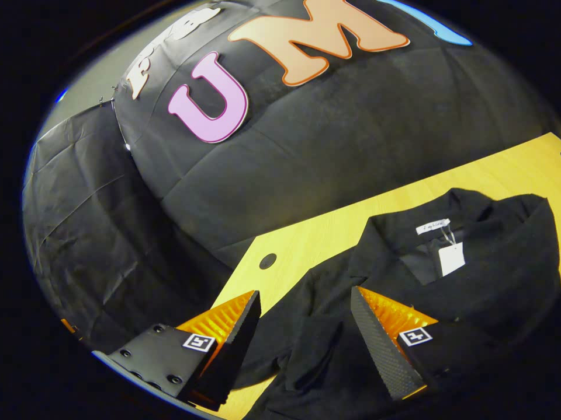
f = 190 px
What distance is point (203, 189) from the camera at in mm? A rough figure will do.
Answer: I'd say 660 mm.
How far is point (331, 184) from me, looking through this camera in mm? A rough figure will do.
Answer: Somewhere near 483 mm.
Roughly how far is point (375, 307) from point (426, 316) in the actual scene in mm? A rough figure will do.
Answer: Looks like 36 mm.
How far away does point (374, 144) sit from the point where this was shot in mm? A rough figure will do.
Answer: Its depth is about 382 mm.
